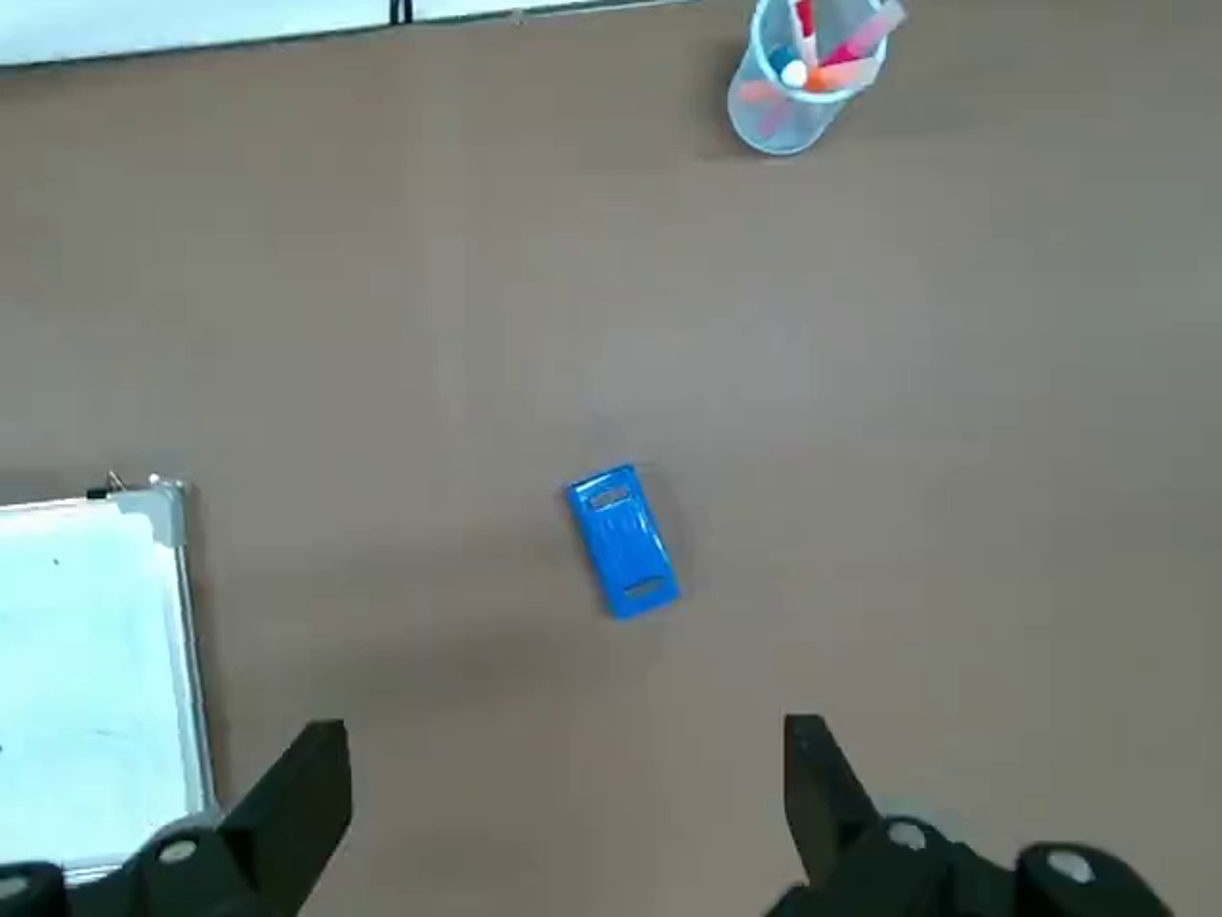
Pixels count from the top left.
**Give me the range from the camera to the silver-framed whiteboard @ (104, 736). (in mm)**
Around 557 mm

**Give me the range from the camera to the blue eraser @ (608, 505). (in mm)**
Around 540 mm

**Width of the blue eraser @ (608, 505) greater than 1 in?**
Yes

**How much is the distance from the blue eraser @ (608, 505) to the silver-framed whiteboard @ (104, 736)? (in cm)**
Around 42.2 cm

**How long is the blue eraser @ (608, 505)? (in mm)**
Around 107 mm

